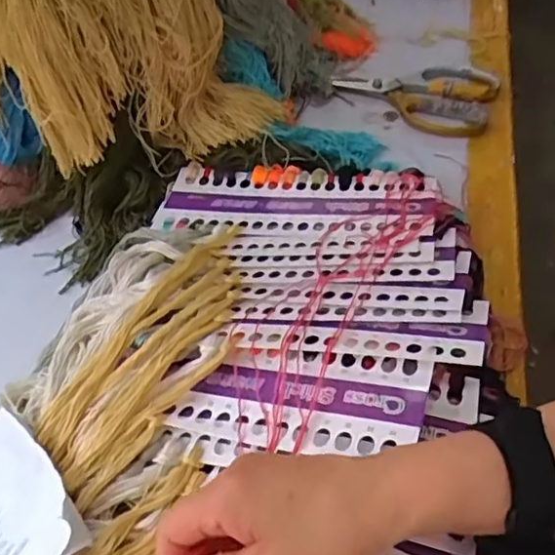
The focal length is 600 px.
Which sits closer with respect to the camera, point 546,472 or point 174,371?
point 546,472

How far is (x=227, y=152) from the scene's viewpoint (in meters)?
0.576

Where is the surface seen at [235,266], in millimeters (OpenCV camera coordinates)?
(-32, -9, 482)

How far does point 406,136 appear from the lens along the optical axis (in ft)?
2.023

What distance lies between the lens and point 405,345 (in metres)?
0.375

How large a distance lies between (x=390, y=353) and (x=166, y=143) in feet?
1.086

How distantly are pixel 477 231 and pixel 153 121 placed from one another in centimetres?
31.4

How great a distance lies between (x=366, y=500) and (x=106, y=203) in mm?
410

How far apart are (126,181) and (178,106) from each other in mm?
89

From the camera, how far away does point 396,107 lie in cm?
65.3

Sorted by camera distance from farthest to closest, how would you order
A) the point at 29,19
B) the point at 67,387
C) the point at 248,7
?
the point at 248,7, the point at 29,19, the point at 67,387

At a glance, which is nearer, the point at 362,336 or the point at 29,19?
the point at 362,336

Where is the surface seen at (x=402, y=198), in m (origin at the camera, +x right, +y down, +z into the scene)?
(0.110, -0.070, 0.513)

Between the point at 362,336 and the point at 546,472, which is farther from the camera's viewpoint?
the point at 362,336

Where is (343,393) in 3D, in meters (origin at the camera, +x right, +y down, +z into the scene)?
(0.042, 0.071, 0.371)

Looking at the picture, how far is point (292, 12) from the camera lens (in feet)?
2.250

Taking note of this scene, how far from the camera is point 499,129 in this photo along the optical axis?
61.0cm

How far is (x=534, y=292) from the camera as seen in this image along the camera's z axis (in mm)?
1237

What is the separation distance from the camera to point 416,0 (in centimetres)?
82.1

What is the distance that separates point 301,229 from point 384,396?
0.616 feet

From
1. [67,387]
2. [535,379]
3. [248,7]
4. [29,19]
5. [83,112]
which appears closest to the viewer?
[67,387]

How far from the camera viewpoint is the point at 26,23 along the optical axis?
0.479 metres

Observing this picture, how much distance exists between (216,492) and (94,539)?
4.22 inches
